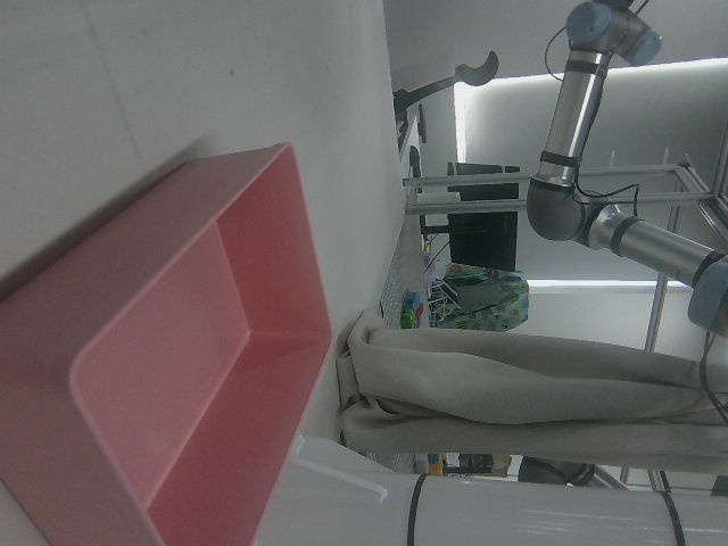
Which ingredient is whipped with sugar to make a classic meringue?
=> Egg whites
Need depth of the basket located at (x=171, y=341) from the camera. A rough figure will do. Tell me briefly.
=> It's roughly 47 cm from the lens.
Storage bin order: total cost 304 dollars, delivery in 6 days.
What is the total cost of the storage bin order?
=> 304 dollars
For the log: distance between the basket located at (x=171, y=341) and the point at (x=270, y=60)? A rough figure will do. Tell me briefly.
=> It comes to 41 cm.
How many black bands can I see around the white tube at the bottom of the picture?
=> There are two black bands around the white tube.
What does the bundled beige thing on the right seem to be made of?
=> Fabric
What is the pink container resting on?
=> The pink container is resting on a white surface.
